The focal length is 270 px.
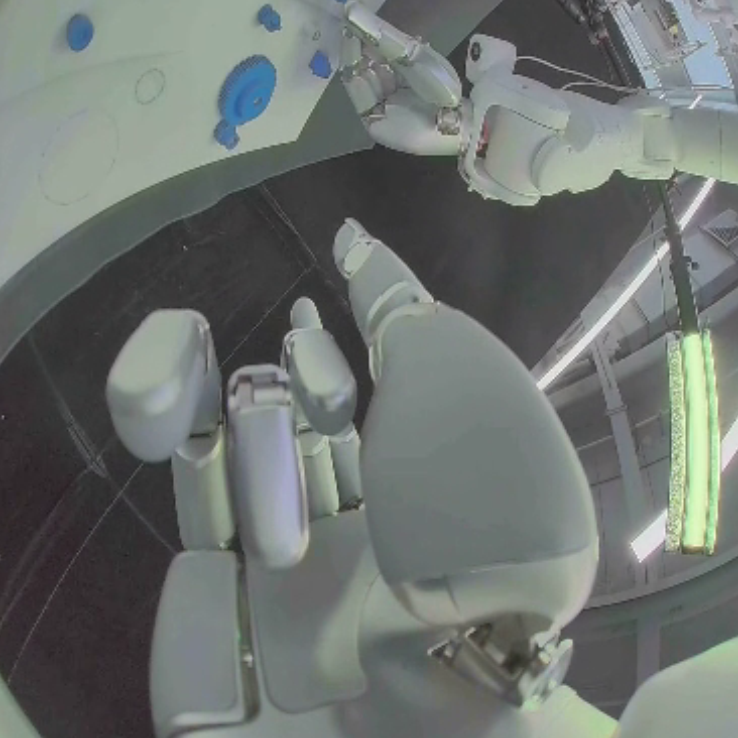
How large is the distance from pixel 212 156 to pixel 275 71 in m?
0.102

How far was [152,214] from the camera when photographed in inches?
8.66

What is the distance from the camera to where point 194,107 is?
16.4 cm

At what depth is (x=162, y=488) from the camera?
0.566 metres

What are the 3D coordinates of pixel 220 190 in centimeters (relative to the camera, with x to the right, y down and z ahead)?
(-20.2, -18.7, 30.4)

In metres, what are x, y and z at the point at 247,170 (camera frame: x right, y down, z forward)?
(-0.176, -0.220, 0.321)

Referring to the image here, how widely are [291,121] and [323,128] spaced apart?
110 millimetres

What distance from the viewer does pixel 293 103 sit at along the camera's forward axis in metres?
0.277

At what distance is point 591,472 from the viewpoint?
220.8 centimetres

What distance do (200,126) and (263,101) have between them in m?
0.064

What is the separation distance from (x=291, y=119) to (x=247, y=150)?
2.95 inches

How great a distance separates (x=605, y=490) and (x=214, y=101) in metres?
3.380

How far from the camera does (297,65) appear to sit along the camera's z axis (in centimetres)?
22.1

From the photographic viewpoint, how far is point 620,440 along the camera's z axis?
172.4 cm

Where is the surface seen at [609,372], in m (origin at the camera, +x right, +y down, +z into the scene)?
(2.409, 0.065, 2.072)

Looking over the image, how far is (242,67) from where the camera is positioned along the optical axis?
0.165m

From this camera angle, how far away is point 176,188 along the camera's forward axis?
22.6cm
